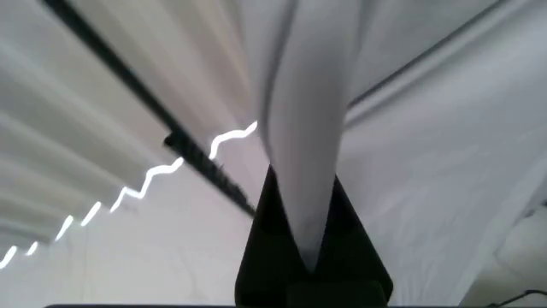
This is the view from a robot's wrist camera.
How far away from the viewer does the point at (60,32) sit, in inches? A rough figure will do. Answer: 31 inches.
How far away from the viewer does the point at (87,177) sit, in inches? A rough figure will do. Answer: 49 inches.
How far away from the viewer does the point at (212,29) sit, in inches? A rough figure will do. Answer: 38 inches.
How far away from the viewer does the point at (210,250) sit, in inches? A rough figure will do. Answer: 45 inches.
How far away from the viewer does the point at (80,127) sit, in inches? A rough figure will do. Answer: 42 inches.
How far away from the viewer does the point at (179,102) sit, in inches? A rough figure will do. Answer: 45 inches.
